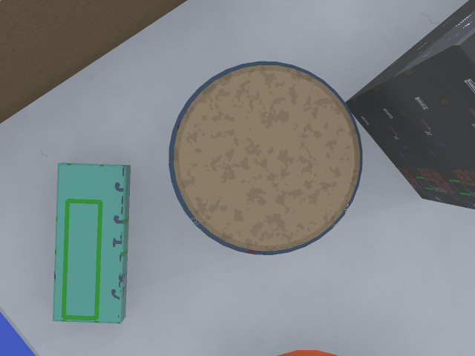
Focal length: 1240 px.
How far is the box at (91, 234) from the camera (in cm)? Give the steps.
True span ~ 6.9 cm
Edge pixels: (88, 322), (94, 164)
Span in the image = sqrt((94 - 88)**2 + (322 - 164)**2) = 158 px
Distance = focal length * true span / span in the image = 1240 * 6.9 / 158 = 54.2 cm
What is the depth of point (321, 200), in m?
0.416
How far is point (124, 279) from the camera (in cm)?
55.3
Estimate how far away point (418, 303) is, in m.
0.567
